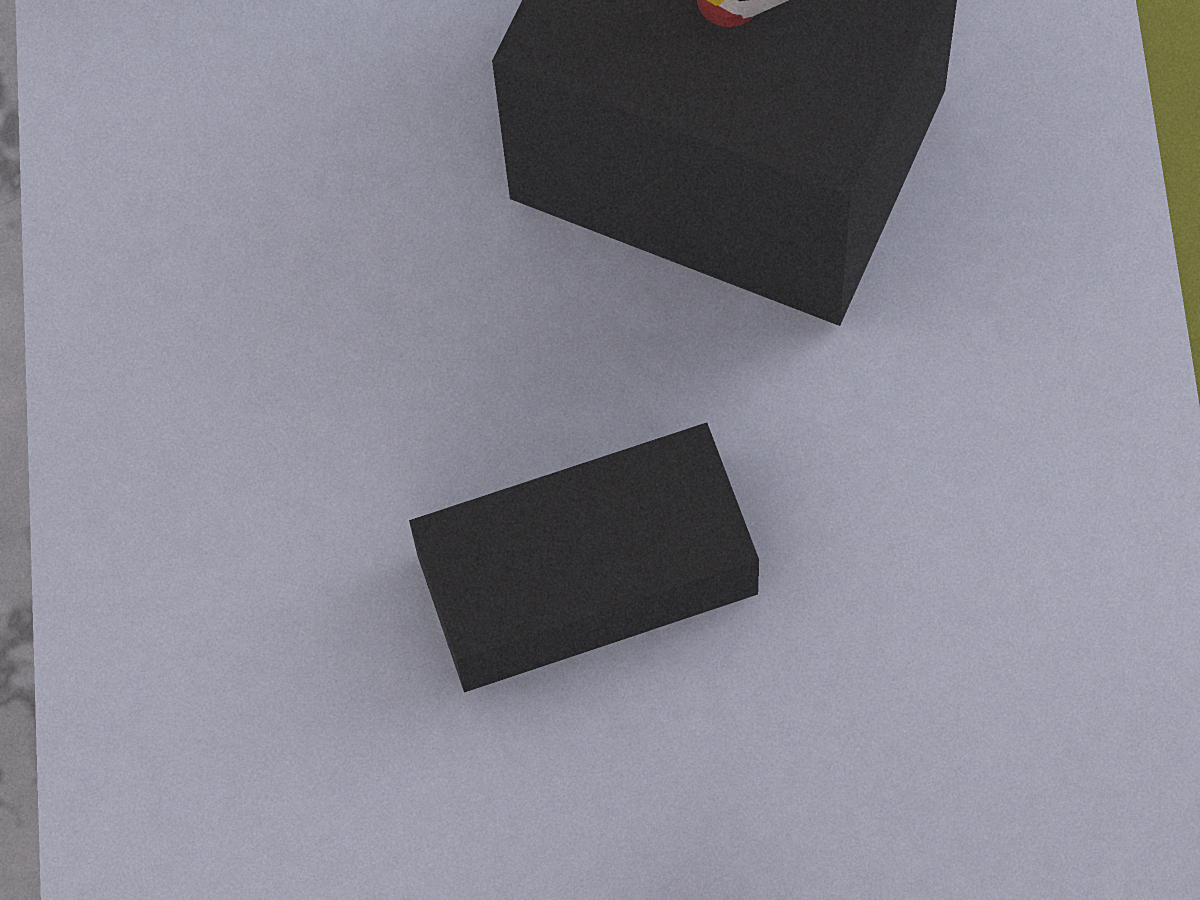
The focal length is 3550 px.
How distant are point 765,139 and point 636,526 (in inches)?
3.96

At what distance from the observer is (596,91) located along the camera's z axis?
85.1 centimetres

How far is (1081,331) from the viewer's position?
35.93 inches

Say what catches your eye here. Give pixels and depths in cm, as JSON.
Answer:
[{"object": "block", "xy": [586, 556], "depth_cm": 86.7}]

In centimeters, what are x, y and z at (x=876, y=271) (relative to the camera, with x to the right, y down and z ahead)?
(7.2, -4.6, 92.1)

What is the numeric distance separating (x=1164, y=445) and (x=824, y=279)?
97mm

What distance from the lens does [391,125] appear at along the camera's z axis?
940 mm

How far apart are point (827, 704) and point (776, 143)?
14.1 cm

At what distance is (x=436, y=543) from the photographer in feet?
2.851

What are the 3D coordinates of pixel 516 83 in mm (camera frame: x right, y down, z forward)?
(-20, -89, 862)

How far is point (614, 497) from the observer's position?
0.872 meters

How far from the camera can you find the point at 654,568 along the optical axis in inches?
34.06

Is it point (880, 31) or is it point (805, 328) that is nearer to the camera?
point (880, 31)

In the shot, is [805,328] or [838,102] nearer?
[838,102]

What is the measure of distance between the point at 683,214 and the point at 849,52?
66 mm

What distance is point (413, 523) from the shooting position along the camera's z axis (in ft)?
2.858

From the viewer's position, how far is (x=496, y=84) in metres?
0.867
